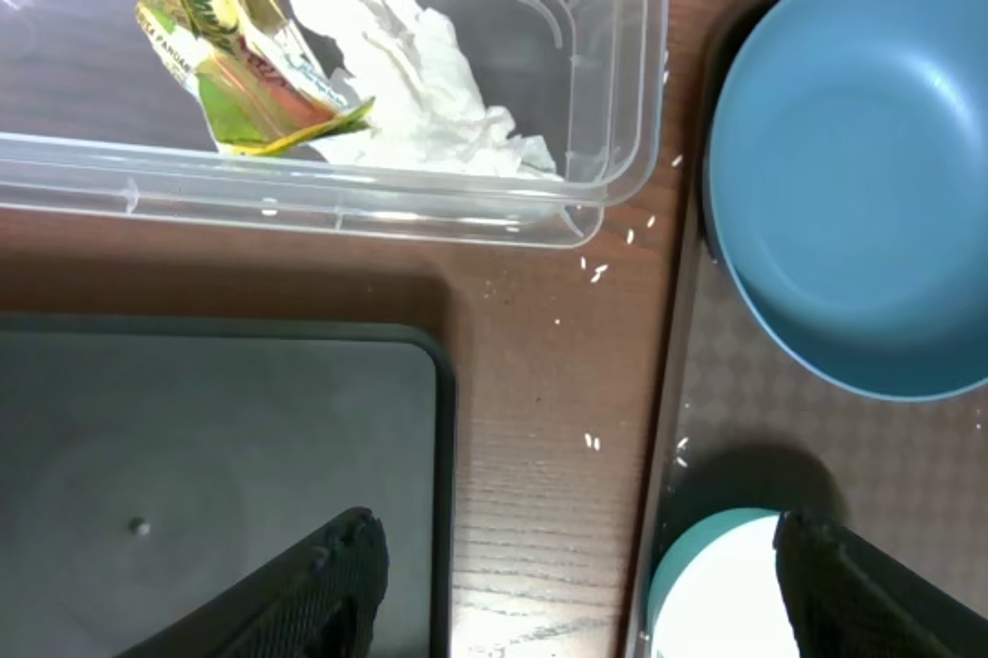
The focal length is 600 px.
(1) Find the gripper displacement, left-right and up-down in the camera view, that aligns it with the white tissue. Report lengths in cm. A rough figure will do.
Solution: Aiming the tool tip at the white tissue without moving forward requires 5 centimeters left and 4 centimeters up.
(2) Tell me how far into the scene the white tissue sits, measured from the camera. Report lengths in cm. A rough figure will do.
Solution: The depth of the white tissue is 22 centimeters.
